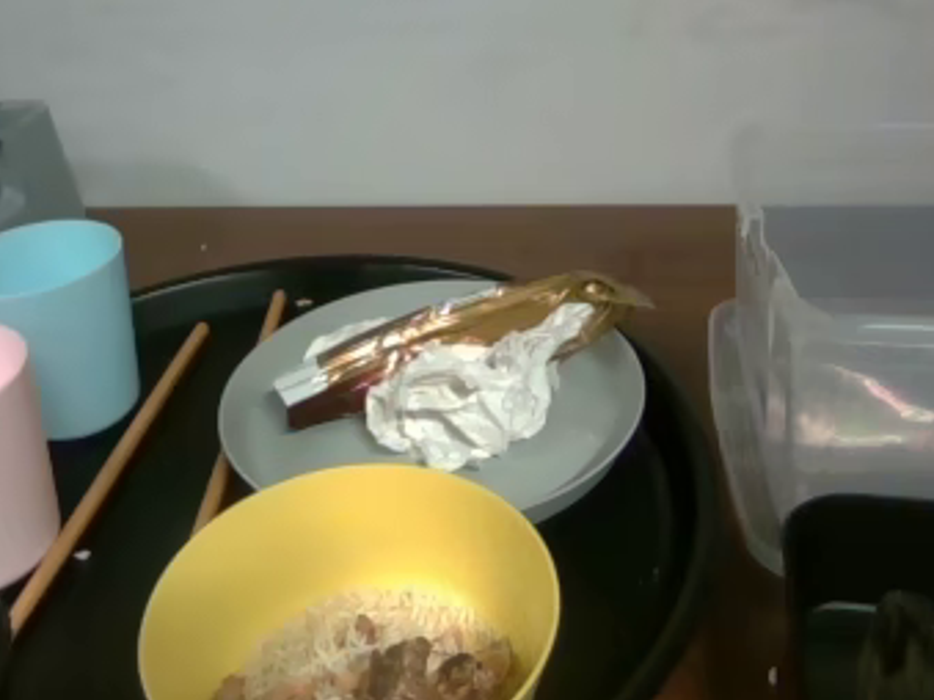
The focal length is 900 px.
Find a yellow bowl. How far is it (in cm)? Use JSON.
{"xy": [356, 527], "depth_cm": 30.7}
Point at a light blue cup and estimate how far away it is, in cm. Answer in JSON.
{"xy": [56, 310], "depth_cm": 37.8}
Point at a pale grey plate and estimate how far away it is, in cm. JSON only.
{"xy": [544, 472], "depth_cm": 37.0}
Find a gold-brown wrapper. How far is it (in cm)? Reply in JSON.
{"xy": [323, 389], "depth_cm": 39.5}
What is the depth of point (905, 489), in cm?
29.1
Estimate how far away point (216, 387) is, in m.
0.45
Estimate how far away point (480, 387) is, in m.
0.39
